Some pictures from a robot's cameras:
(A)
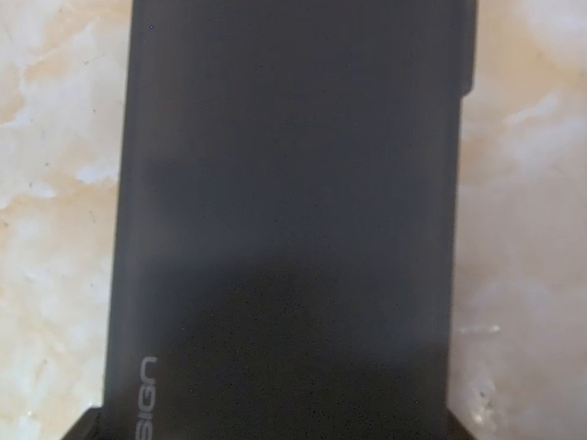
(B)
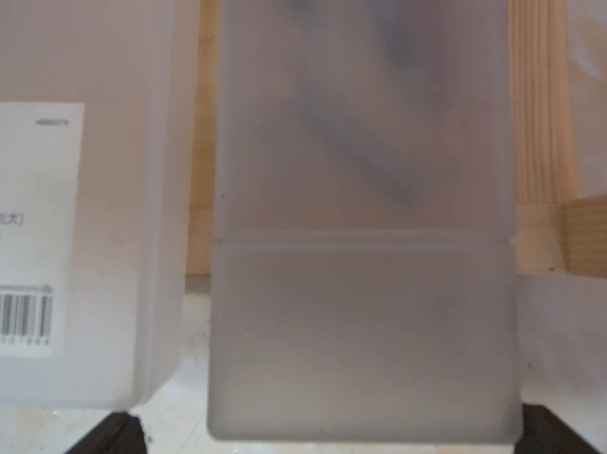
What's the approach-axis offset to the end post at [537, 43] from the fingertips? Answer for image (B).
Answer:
Only counting the approach direction, the end post at [537, 43] is forward of the fingertip plane by 8.1 centimeters.
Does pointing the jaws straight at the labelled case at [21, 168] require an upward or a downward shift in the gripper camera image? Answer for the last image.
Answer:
Pointing the TCP at the labelled case at [21, 168] means moving it in the image up.
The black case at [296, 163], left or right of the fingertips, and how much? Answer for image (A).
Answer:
The lateral shift required before the jaws line up with the black case at [296, 163] is 0.7 centimeters right.
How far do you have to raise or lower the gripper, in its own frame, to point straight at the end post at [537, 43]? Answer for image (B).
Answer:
From the hand camera's perspective, the end post at [537, 43] is offset from the gripper centerline by 7.4 centimeters up.
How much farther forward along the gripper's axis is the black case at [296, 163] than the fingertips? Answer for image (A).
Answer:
Along where the gripper points, the separation between its tips and the black case at [296, 163] is 1.6 centimeters.
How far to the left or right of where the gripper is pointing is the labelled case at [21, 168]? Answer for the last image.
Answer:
To be in line with the labelled case at [21, 168], the fingertips should slide 7.6 centimeters left.
